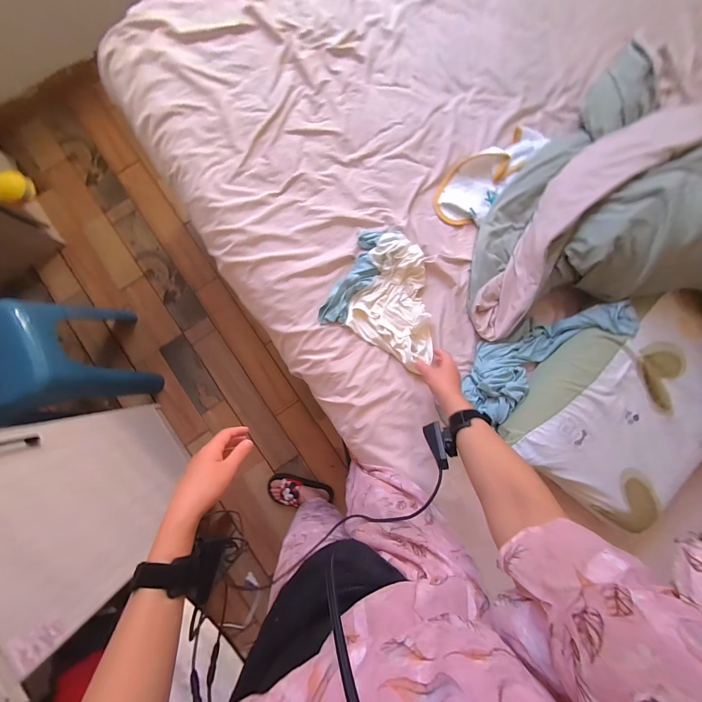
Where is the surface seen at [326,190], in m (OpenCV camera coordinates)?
(-0.056, -0.368, 0.723)

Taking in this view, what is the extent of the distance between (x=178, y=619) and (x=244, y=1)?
3.775 ft

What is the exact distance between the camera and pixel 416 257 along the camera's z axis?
68.7 cm

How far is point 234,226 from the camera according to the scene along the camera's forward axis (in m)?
0.712

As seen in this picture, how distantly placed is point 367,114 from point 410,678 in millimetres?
945

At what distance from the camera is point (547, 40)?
2.499 ft

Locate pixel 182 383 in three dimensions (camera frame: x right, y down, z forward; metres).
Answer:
(-0.664, 0.126, 1.237)

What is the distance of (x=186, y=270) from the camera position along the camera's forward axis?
4.096 ft

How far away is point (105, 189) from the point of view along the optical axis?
1236 millimetres

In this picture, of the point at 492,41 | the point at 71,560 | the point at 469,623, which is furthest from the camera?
the point at 492,41

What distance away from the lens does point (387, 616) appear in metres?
0.321

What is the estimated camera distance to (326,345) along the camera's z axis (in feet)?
2.295

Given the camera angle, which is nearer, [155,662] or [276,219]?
[155,662]

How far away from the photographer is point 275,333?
739 mm

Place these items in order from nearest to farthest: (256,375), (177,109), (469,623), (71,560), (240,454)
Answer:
(469,623), (240,454), (71,560), (177,109), (256,375)

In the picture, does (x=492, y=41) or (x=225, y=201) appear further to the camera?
(x=492, y=41)

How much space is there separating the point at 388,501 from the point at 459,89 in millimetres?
946

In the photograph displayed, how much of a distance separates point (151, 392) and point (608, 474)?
140.0cm

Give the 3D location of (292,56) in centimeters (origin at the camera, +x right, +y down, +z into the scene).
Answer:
(-13.6, -68.0, 72.7)

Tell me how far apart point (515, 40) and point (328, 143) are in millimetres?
551

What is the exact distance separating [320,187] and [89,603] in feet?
3.175

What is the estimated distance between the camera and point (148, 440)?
93.0cm

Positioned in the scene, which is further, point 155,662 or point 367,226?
point 367,226
